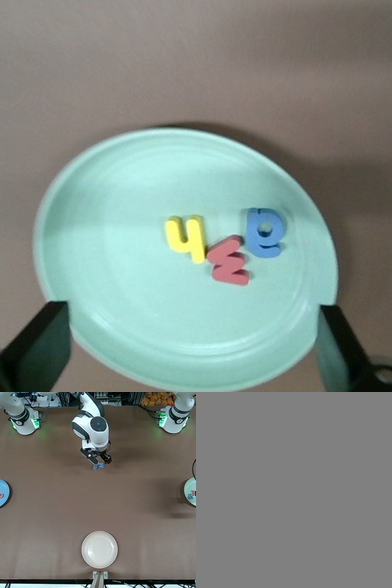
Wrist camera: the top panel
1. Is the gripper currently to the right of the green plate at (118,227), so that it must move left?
Yep
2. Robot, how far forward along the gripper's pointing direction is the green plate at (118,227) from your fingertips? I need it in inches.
It's 5.4 inches.
